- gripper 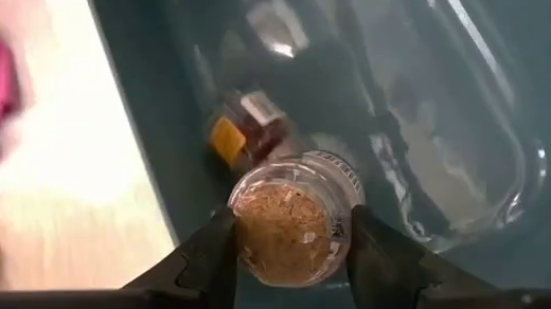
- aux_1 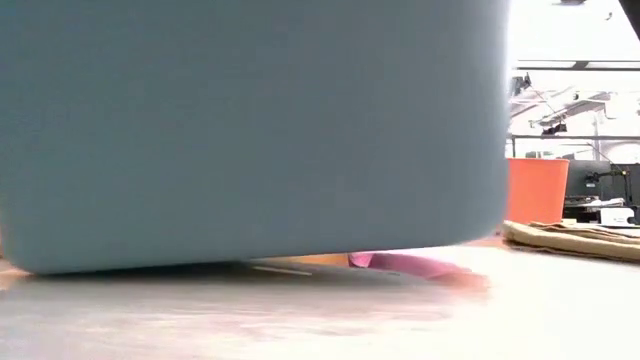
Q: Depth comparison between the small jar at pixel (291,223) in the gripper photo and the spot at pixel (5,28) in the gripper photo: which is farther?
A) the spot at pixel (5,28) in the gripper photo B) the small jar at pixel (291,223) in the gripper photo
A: A
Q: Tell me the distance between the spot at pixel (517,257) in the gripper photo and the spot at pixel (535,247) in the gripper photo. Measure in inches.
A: 0.4 inches.
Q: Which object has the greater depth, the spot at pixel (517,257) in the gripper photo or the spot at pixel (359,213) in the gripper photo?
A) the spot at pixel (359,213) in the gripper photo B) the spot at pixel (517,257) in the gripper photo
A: B
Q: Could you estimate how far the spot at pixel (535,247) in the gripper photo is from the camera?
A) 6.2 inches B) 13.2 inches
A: A
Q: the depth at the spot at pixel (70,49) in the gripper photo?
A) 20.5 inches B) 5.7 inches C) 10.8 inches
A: C
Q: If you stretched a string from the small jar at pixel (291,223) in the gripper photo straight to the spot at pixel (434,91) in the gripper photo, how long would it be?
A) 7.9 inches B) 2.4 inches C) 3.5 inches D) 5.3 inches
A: D
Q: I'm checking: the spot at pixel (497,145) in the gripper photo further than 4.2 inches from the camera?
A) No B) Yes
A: B
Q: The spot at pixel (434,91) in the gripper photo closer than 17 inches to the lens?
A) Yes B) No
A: A
